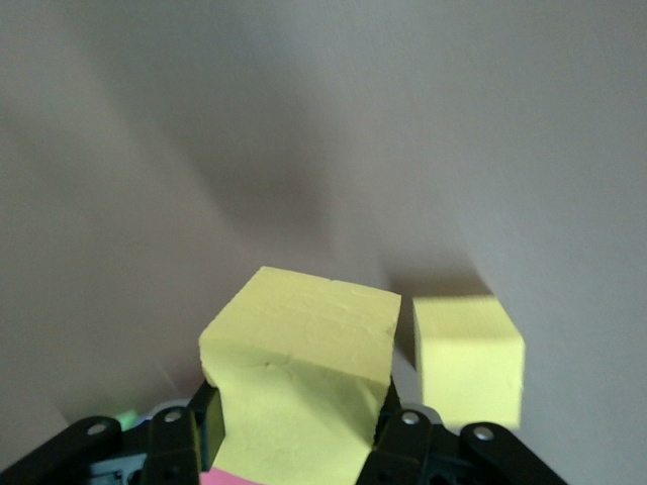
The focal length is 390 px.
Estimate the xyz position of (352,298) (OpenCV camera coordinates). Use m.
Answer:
(0.010, 0.021, 0.157)

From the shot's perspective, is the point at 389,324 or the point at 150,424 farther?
the point at 389,324

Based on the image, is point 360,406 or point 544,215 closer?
point 360,406

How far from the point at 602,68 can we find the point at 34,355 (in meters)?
0.496

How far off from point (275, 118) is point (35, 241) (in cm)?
22.7

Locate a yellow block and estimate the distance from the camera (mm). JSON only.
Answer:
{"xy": [299, 354], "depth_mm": 121}

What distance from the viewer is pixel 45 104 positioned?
0.284 meters

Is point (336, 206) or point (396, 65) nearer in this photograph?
point (396, 65)

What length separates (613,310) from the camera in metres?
0.278

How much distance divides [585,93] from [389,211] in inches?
5.51

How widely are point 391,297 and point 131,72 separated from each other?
0.790 feet

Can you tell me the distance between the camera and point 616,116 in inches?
9.50

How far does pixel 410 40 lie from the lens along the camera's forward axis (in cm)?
24.3

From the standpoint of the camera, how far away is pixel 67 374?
0.358 m

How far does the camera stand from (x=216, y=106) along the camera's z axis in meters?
0.270

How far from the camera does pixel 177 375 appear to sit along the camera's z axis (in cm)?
34.4

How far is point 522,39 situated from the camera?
0.235 m

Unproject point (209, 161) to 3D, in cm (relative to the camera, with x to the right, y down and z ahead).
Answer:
(-8.4, -6.2, 28.2)
